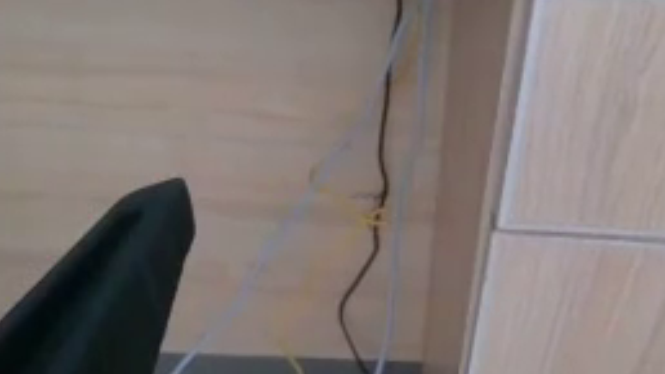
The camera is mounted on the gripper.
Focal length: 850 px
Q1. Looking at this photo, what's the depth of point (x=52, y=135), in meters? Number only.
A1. 1.061

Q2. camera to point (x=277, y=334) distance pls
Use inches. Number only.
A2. 50.1

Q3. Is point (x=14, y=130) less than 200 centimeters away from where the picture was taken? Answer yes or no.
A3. yes

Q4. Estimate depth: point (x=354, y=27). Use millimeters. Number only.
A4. 895

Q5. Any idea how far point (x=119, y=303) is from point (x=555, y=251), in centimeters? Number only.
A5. 34.6

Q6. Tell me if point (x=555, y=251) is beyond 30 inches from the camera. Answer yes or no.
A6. no

